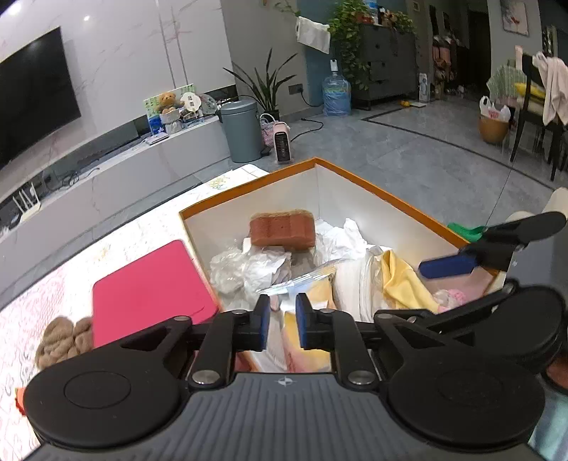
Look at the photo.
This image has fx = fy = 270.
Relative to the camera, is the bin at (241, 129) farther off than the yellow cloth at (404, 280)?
Yes.
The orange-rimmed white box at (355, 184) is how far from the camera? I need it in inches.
Approximately 12.3 inches.
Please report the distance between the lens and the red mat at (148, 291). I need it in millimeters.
Approximately 203 millimeters.
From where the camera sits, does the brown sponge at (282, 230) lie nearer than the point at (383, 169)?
Yes.
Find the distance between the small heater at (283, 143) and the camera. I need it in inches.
Approximately 57.2 inches.
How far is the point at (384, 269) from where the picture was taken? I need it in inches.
Approximately 9.9 inches.
